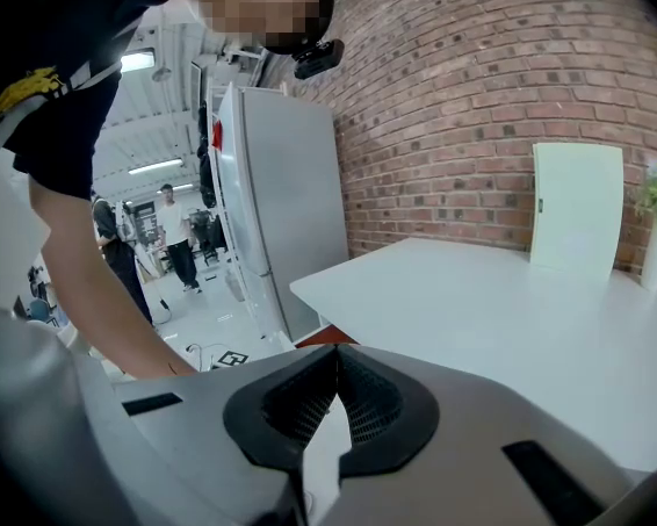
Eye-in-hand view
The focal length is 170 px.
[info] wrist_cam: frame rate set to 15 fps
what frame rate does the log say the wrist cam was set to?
the wrist cam was set to 15 fps.
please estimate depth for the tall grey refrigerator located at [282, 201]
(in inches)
29.5 in.
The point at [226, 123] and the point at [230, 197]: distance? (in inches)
14.3 in.
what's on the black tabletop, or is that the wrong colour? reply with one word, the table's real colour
white
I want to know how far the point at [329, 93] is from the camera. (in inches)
32.5 in.
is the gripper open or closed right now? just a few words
can't tell from this view
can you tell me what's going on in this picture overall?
it's an indoor workspace with a brick wall, a white table and a tall grey fridge-like cabinet. someone in a dark shirt is leaning in close on the left, and other people are standing further back in the room. a pale green panel stands on the table, and grey and black equipment fills the bottom of the view.
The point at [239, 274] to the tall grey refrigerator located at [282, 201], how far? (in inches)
28.4 in.
